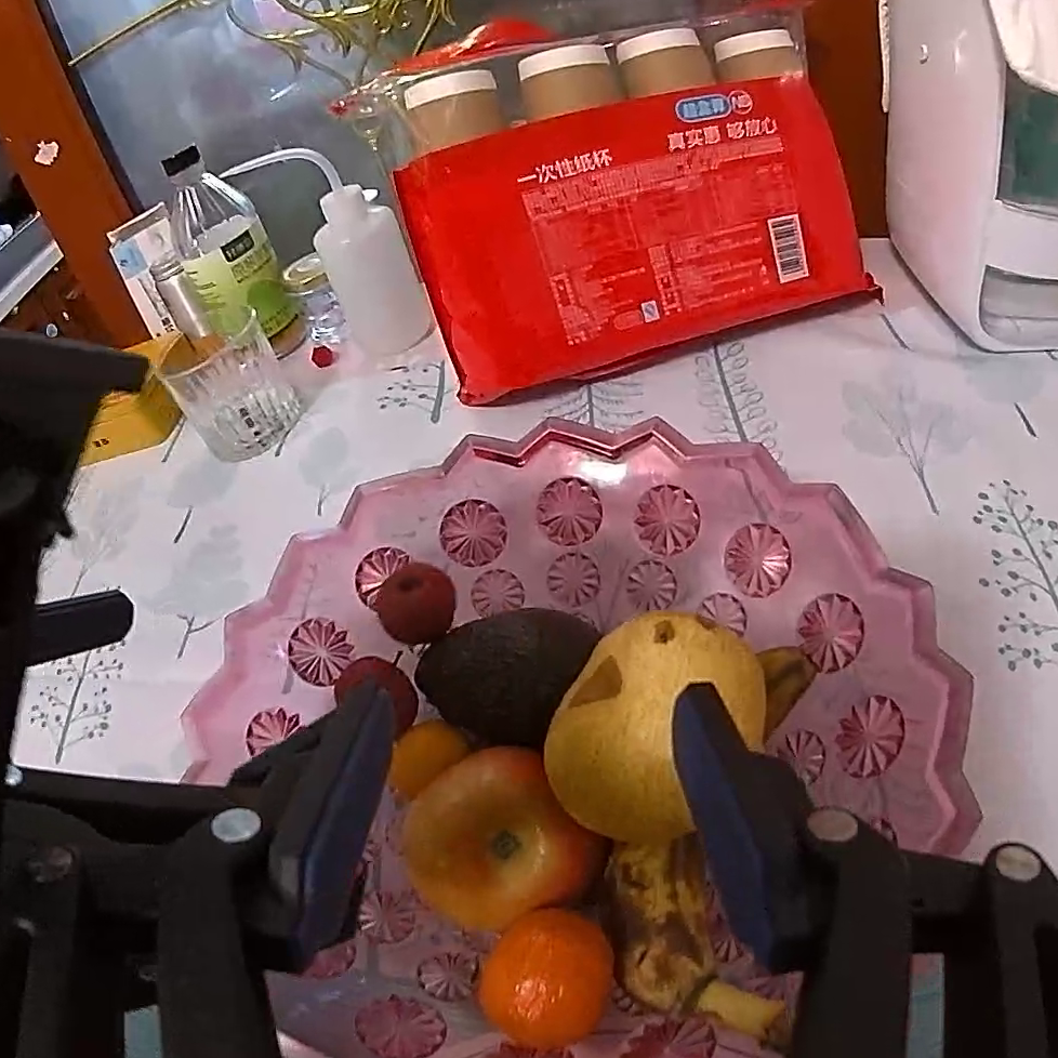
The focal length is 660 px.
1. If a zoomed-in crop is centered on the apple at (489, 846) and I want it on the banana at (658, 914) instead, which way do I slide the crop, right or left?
Right
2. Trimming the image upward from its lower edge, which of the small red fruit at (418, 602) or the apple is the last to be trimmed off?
The small red fruit
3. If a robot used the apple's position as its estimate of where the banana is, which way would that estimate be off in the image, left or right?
Left
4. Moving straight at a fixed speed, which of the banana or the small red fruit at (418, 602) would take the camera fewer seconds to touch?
The banana
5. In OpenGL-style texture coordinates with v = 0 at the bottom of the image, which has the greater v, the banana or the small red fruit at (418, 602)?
The small red fruit
